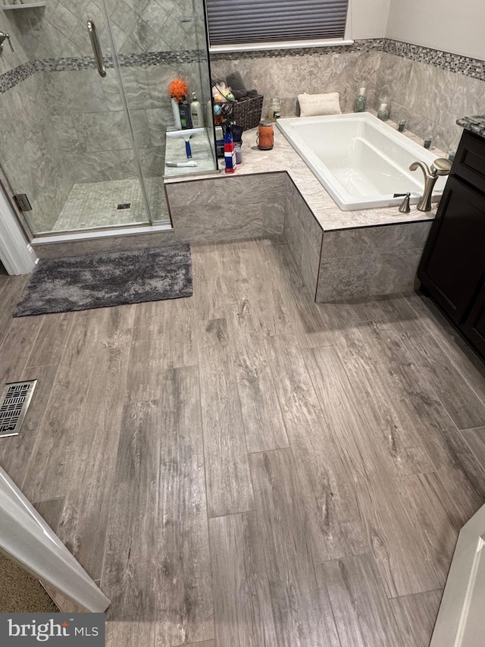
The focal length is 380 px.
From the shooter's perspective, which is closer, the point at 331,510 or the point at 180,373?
the point at 331,510

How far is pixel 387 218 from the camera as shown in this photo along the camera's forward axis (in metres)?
2.01

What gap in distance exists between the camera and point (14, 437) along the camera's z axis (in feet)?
5.31

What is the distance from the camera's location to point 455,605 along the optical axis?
1.02m

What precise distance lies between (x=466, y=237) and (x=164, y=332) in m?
1.54

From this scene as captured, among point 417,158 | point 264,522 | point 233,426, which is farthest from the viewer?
point 417,158

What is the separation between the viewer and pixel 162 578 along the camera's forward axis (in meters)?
1.22

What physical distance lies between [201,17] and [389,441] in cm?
254

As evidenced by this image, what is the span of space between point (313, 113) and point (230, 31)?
2.84 ft

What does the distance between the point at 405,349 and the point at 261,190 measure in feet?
4.59

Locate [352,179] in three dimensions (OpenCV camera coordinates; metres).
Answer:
(0.84, -1.10, 2.93)

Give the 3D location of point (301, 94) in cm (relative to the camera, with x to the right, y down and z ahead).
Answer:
(49, -190, 317)

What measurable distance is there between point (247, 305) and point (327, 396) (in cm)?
75

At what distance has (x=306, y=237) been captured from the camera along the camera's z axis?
222 cm

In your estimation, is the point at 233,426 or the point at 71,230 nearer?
the point at 233,426

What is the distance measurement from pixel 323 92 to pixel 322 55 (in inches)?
10.1

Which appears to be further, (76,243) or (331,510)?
(76,243)

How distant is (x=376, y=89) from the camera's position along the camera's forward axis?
10.6 feet

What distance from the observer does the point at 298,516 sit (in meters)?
1.34

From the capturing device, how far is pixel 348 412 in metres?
1.65

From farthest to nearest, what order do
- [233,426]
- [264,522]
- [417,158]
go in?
1. [417,158]
2. [233,426]
3. [264,522]

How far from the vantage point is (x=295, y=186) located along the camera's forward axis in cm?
236

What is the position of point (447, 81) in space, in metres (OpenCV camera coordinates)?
(1.31, -1.55, 2.44)
